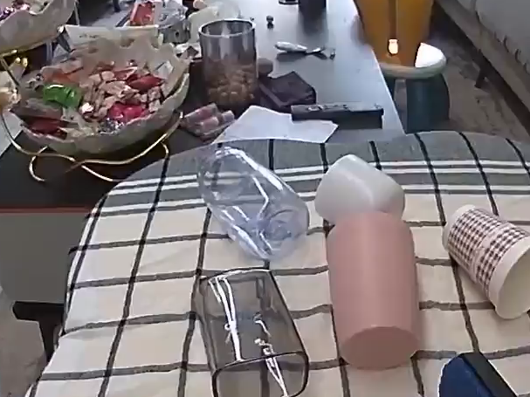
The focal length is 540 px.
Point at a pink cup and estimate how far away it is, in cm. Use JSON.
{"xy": [371, 291], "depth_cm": 36.9}
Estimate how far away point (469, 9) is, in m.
1.71
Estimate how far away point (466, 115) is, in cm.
164.8
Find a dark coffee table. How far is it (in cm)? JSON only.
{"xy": [347, 50], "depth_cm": 115.4}
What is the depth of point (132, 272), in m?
0.49
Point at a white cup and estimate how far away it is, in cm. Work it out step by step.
Position in the image: (361, 187)
Endpoints: (315, 192), (398, 184)
Size in pixels = √((398 - 315)² + (192 - 184)²) = 83 px
Real size ≈ 7.7 cm
Depth = focal length × real size / size in pixels = 540 × 7.7 / 83 = 50.1 cm
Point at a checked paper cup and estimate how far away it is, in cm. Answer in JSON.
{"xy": [502, 261], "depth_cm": 37.3}
